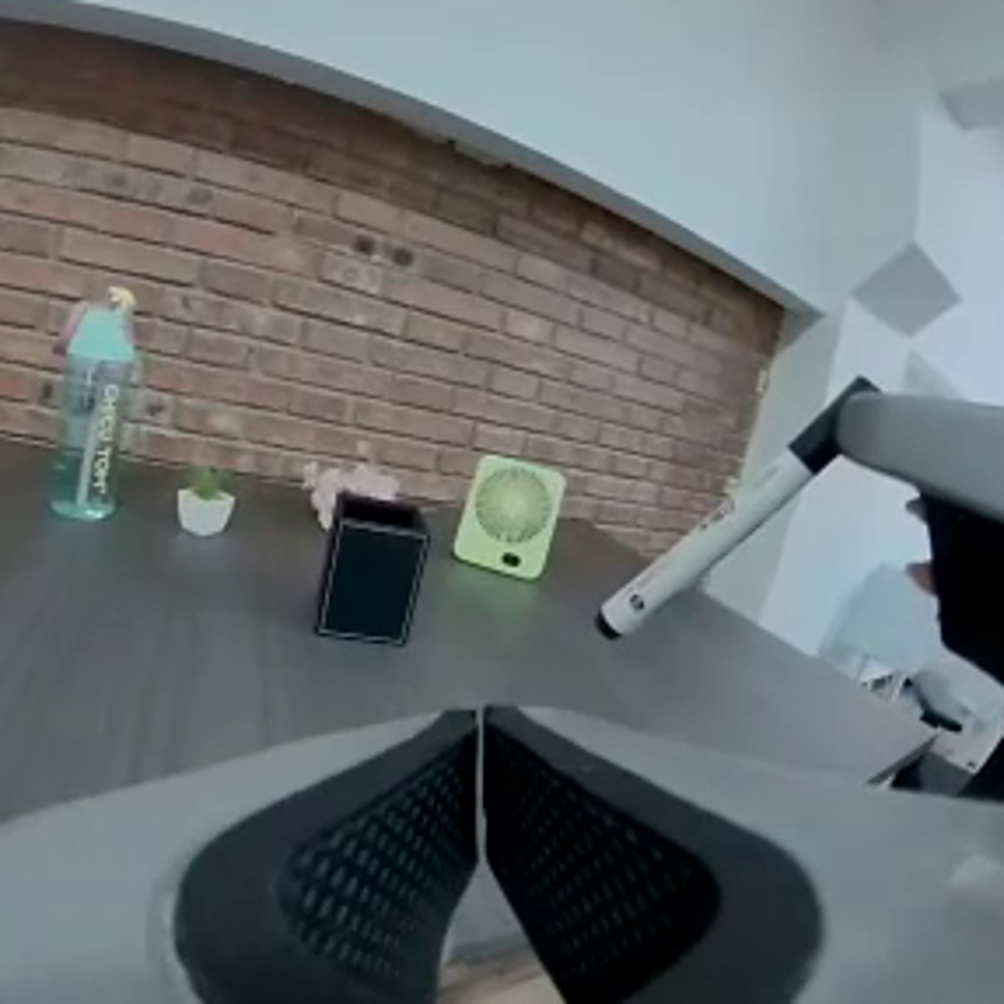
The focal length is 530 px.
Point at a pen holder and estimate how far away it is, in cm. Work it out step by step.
Position in the image: (376, 543)
Endpoints: (327, 563), (417, 578)
Span in pixels = sqrt((417 - 327)**2 + (578 - 563)**2) = 91 px
Actual span ~ 8.5 cm
Depth = focal length * actual span / span in pixels = 530 * 8.5 / 91 = 49.5 cm
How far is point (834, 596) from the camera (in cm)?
149.0
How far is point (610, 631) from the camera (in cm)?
22.5
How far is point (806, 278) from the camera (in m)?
1.213
